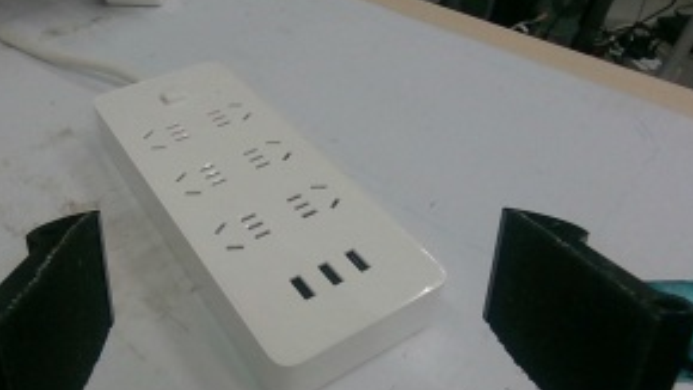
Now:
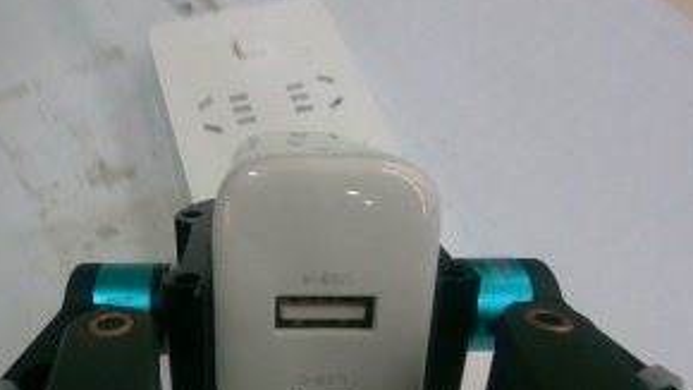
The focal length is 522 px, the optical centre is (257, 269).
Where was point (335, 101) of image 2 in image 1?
[246, 116]
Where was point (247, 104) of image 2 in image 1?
[180, 129]
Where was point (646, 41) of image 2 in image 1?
[458, 58]
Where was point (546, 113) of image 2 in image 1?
[403, 109]
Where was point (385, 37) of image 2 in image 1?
[273, 86]
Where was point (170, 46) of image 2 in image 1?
[112, 106]
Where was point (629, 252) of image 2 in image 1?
[490, 178]
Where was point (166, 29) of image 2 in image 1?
[106, 97]
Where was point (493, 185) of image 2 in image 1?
[379, 158]
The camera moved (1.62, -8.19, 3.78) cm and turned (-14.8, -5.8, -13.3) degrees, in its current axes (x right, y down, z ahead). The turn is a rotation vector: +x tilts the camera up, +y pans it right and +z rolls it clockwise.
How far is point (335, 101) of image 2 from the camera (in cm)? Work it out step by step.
Match in image 1: (246, 116)
Lens distortion: small
Corrected for the turn = (246, 116) rotated by (14.8, 5.8, 13.3) degrees = (358, -38)
Parallax in y = -38 - 101 = -139 px
Pixels from centre = -38 - 269 = -307 px
Depth = (focal length · move down - pixels from centre · move ahead) / parallax = (522 · (-8.19) - (-307) · 3.78) / (-139) = (-4275.18 - (-1160.46)) / (-139) = -3114.72 / (-139) = 22.4 cm
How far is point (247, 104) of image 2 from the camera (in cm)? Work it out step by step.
Match in image 1: (180, 129)
Lens distortion: small
Corrected for the turn = (180, 129) rotated by (14.8, 5.8, 13.3) degrees = (282, -37)
Parallax in y = -37 - 104 = -141 px
Pixels from centre = -37 - 269 = -306 px
Depth = (focal length · move down - pixels from centre · move ahead) / parallax = (522 · (-8.19) - (-306) · 3.78) / (-141) = (-4275.18 - (-1156.68)) / (-141) = -3118.5 / (-141) = 22.1 cm
